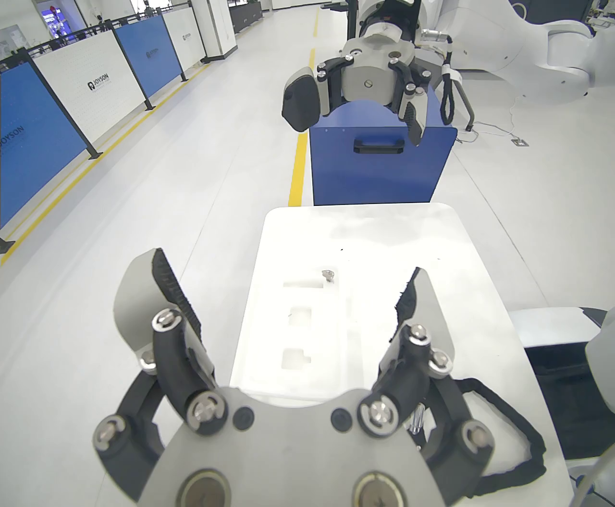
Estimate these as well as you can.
(1) Find the distance between the spot at (x=253, y=154) and the camera. Reply in plain English.
Solution: About 225.2 centimetres.
(2) Is the foam tray located at (x=268, y=345) less than 20 centimetres away from where the picture was taken? Return a boolean.
Solution: false
(3) What's nearer the camera in this picture, the key located at (x=327, y=275) or the blue cabinet located at (x=379, y=164)? Reply in plain English.
Solution: The key is nearer the lens.
(4) How much distance separates the camera from the spot at (x=528, y=135)? Reply in plain English.
Solution: 203.2 centimetres, roughly.
(5) I'd like the distance from the camera to the spot at (x=148, y=54). Reply in plain English.
Solution: 337.0 centimetres from the camera.
(6) From the camera, how far is the spot at (x=536, y=338)? Reply in plain English.
Solution: I'd estimate 67.0 centimetres.
